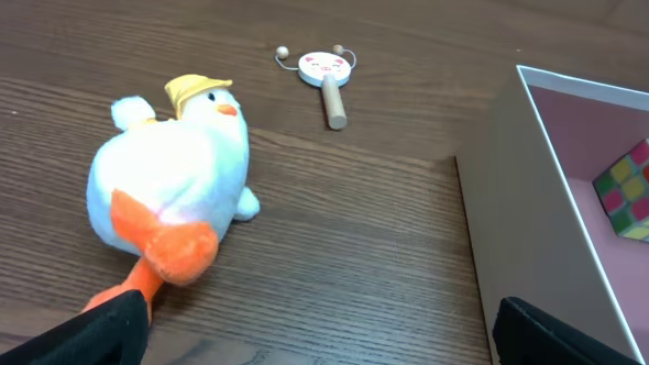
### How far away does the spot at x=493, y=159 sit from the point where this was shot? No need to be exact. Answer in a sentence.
Judging by eye, the spot at x=493, y=159 is 24 centimetres from the camera.

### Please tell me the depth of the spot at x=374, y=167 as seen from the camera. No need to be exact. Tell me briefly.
The scene depth at the spot at x=374, y=167 is 29 centimetres.

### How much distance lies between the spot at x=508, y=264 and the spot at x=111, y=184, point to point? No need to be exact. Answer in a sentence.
Between the spot at x=508, y=264 and the spot at x=111, y=184, the distance is 21 centimetres.

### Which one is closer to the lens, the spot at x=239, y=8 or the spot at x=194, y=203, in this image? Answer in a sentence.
Comparing the spot at x=239, y=8 with the spot at x=194, y=203, the nearer to the camera is the spot at x=194, y=203.

